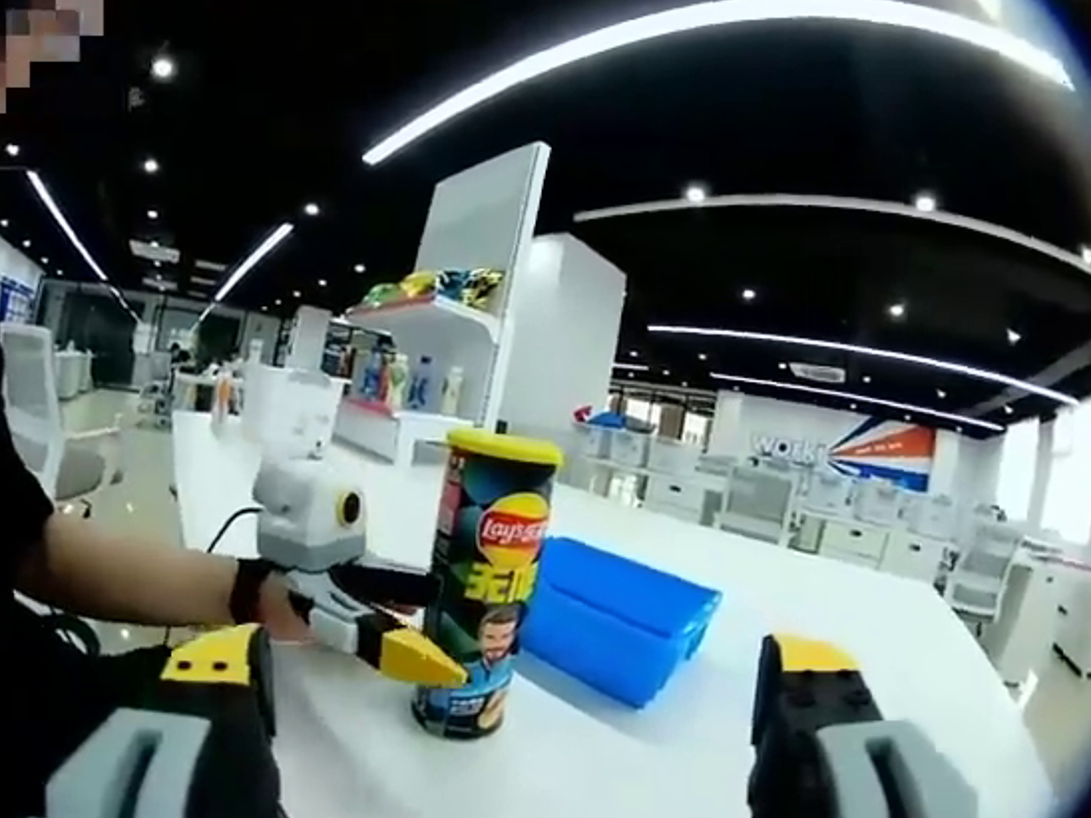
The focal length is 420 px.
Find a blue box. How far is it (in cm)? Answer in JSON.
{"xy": [612, 621], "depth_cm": 30.8}
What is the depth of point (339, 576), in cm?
27.8
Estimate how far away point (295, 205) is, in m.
3.54
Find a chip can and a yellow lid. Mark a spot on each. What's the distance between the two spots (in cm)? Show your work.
Chip can: at (496, 488), depth ~ 21.8 cm
Yellow lid: at (470, 438), depth ~ 22.4 cm
Gap across the image ~ 2.9 cm
Depth gap = 22.4 - 21.8 = 0.6 cm
Distance = sqrt(gap across the image**2 + depth gap**2) = sqrt(2.9**2 + 0.6**2) = 3.0 cm
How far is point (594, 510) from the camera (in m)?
1.09
